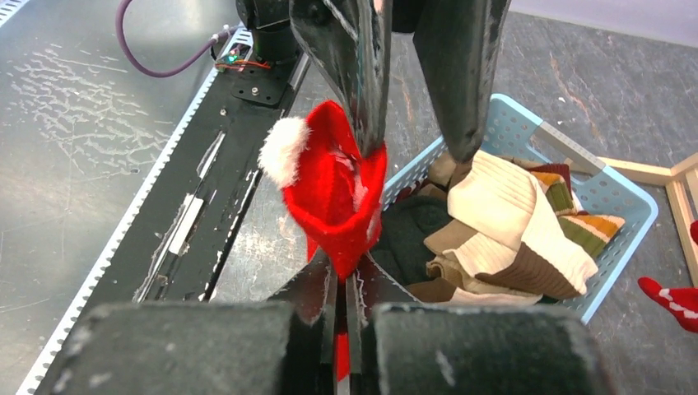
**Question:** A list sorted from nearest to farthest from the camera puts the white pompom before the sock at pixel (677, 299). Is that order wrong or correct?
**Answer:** Correct.

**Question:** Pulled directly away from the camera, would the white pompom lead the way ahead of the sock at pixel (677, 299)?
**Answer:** No.

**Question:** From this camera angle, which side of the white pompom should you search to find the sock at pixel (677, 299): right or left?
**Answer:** Right.

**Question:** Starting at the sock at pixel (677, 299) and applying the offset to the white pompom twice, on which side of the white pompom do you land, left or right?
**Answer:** Left.

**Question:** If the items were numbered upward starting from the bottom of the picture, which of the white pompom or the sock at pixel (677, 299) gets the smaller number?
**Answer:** The sock.

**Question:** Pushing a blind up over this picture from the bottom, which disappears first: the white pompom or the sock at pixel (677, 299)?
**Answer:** The sock.

